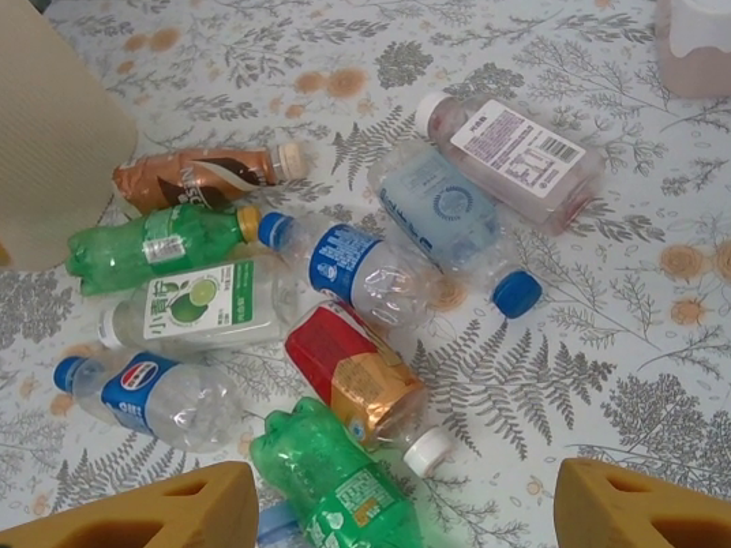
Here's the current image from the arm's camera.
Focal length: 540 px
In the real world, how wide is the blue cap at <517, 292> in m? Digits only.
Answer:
0.031
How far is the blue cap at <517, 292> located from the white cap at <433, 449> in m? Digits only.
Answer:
0.118
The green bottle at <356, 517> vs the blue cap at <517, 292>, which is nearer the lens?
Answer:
green bottle
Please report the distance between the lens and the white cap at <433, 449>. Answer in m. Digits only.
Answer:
0.337
